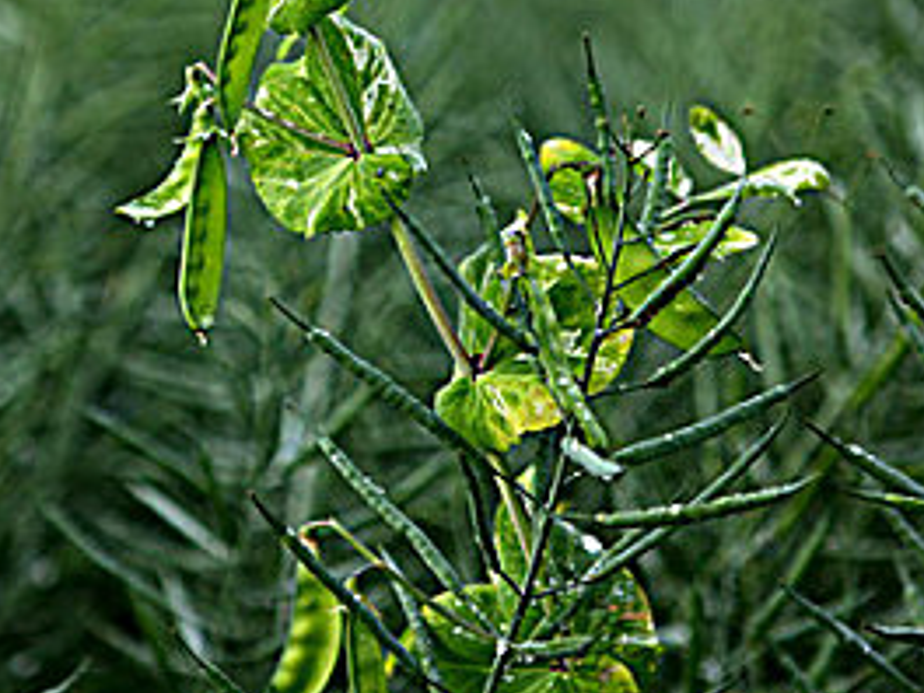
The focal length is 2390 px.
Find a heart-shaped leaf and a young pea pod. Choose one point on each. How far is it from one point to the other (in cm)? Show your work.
Heart-shaped leaf: pixel (323, 138), depth ≈ 67.7 cm
Young pea pod: pixel (204, 239), depth ≈ 67.3 cm
Gap in the image plane ≈ 4.4 cm
Depth gap = 67.7 − 67.3 = 0.4 cm
Distance = √(gap in the image plane² + depth gap²) = √(4.4² + 0.4²) = 4.4 cm
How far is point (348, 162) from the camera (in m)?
0.671
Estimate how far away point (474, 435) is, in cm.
65.7
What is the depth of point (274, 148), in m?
0.678
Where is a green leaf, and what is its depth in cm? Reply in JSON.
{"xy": [544, 670], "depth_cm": 68.6}
